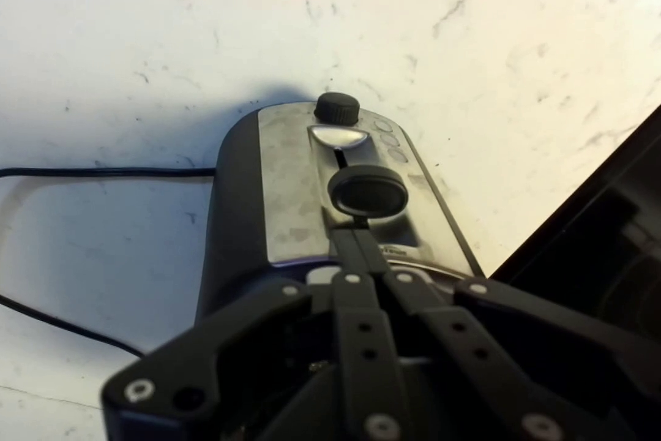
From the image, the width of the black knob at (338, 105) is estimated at 26mm.
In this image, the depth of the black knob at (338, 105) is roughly 275mm.
